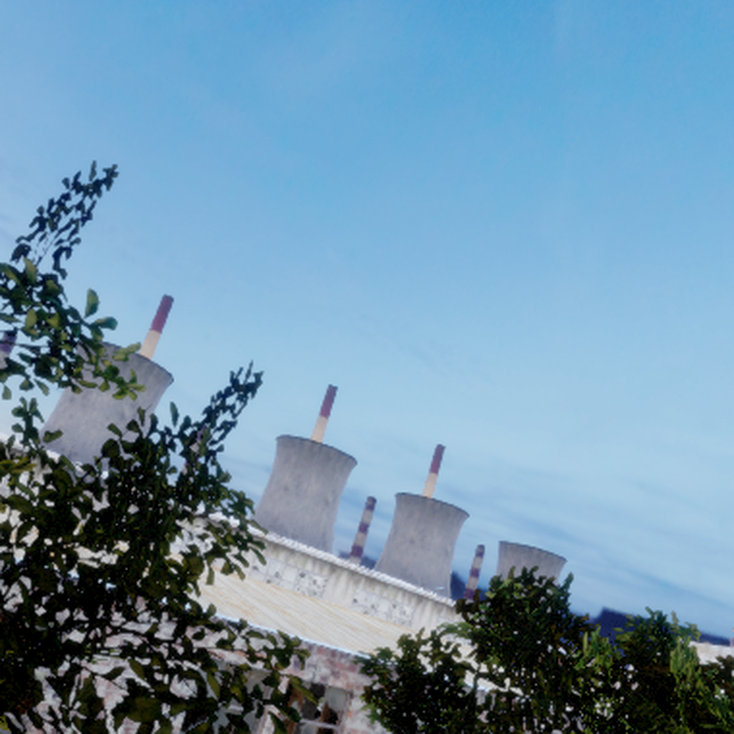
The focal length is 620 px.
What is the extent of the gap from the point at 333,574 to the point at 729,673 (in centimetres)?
3223

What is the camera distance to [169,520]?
2.49 metres

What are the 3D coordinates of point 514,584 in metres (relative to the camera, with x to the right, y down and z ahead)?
(2.52, 3.91, 10.88)

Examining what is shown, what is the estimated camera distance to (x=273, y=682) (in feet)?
11.0

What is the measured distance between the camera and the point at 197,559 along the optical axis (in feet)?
15.9

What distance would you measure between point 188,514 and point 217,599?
29.1 ft

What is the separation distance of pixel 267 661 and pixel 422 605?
4269cm

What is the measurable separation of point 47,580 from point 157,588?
0.67 meters

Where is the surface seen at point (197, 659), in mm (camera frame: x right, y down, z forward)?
(-1114, 1936, 3755)

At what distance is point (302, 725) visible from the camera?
14968 mm

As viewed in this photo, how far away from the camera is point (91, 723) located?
312 cm

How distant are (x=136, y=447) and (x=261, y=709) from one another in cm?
245

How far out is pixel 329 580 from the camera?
126ft

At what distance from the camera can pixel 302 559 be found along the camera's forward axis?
37470 mm

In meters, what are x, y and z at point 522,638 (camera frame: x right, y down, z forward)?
(2.37, 4.32, 9.61)

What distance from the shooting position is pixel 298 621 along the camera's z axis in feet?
44.7

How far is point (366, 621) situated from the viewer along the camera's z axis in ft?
60.8
